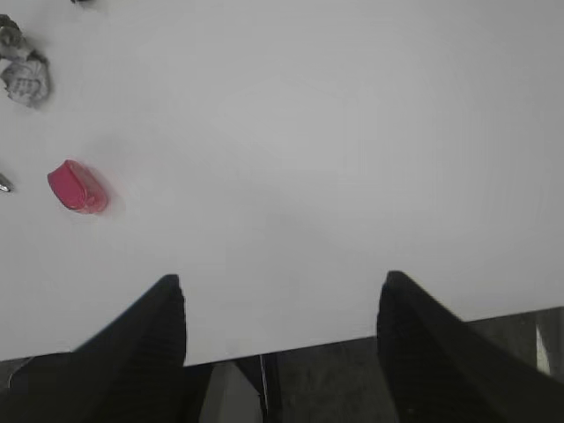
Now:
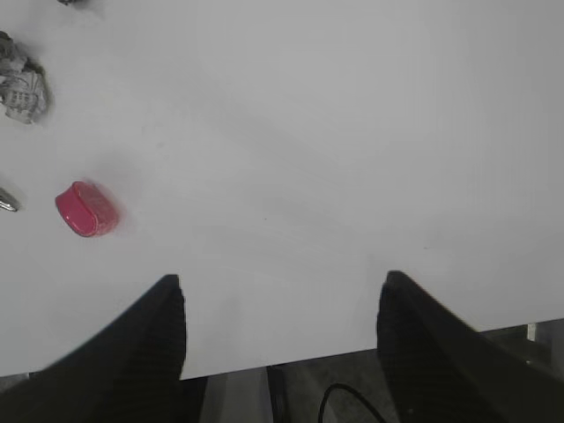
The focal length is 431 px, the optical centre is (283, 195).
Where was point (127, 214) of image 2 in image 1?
[117, 197]
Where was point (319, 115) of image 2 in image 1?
[305, 104]
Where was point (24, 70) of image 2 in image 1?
[29, 58]
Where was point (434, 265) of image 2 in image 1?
[422, 251]
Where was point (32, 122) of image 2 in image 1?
[32, 106]
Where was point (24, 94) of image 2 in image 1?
[27, 81]
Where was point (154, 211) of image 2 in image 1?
[144, 194]
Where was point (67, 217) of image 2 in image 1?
[58, 191]
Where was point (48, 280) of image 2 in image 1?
[34, 263]
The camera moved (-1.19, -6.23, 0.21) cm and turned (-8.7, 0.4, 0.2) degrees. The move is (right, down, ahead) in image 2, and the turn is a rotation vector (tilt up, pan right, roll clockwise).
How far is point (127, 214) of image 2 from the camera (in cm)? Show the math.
Match in image 1: (117, 197)
Lens distortion: small
With the camera's turn undone = (117, 197) rotated by (8.7, -0.4, -0.2) degrees = (112, 132)
Parallax in y = 132 − 214 = -82 px
Pixels from centre = 132 − 195 = -63 px
Depth = (focal length × move down − pixels from centre × move ahead) ÷ parallax = (431 × (-6.23) − (-63) × 0.21) ÷ (-82) = (-2685.13 − (-13.23)) ÷ (-82) = -2671.9 ÷ (-82) = 32.6 cm
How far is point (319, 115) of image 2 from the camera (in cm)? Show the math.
Match in image 1: (305, 104)
Lens distortion: small
With the camera's turn undone = (305, 104) rotated by (8.7, -0.4, -0.2) degrees = (302, 33)
Parallax in y = 33 − 115 = -82 px
Pixels from centre = 33 − 195 = -162 px
Depth = (focal length × move down − pixels from centre × move ahead) ÷ parallax = (431 × (-6.23) − (-162) × 0.21) ÷ (-82) = (-2685.13 − (-34.02)) ÷ (-82) = -2651.11 ÷ (-82) = 32.3 cm
